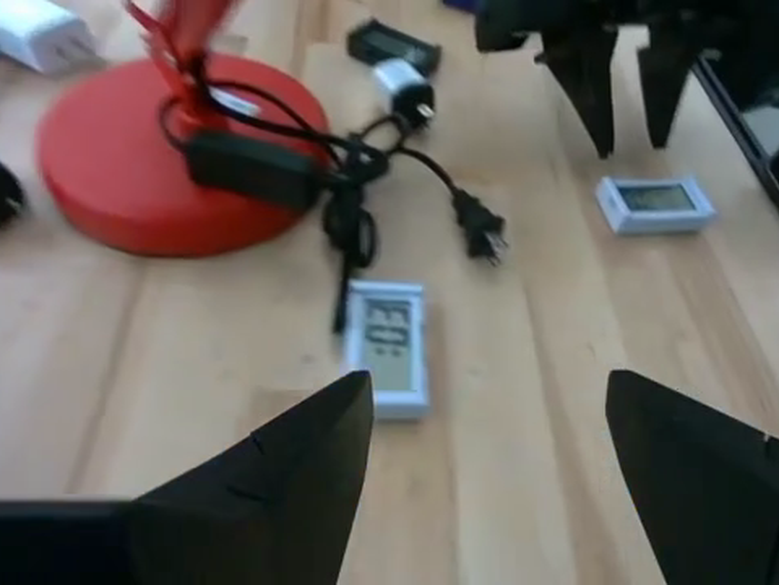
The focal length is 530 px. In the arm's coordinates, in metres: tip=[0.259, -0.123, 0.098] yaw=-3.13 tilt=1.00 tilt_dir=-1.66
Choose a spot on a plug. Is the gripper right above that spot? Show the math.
Plug: pixel (481, 221)
Spot straight below the gripper: (429, 524)
Offset right in the image ≈ 0.022 m
Offset up in the image ≈ 0.143 m
Image right, in the arm's axes = (cos(yaw), sin(yaw)) = (cos(-3.13), sin(-3.13)) = (-1.000, -0.012)
Image up, in the arm's axes = (-sin(yaw), cos(yaw)) = (0.012, -1.000)
Move = offset right × image right + offset up × image up = 0.022 × (-1.000, -0.012) + 0.143 × (0.012, -1.000) = (-0.020, -0.143) m
New position = tip + move = (0.259, -0.123) + (-0.020, -0.143) = (0.239, -0.266) m
Length of the move = √((-0.020)² + (-0.143)²) = 0.144 m
Lined up (within 0.02 m)? 0.144 ≥ 0.02, so no
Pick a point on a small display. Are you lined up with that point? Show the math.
Small display: pixel (664, 197)
Spot straight below the gripper: (429, 524)
Offset right in the image ≈ 0.139 m
Offset up in the image ≈ 0.190 m
Image right, in the arm's axes = (cos(yaw), sin(yaw)) = (cos(-3.13), sin(-3.13)) = (-1.000, -0.012)
Image up, in the arm's axes = (-sin(yaw), cos(yaw)) = (0.012, -1.000)
Move = offset right × image right + offset up × image up = 0.139 × (-1.000, -0.012) + 0.190 × (0.012, -1.000) = (-0.137, -0.192) m
New position = tip + move = (0.259, -0.123) + (-0.137, -0.192) = (0.122, -0.315) m
Length of the move = √((-0.137)² + (-0.192)²) = 0.236 m
Lined up (within 0.02 m)? 0.236 ≥ 0.02, so no
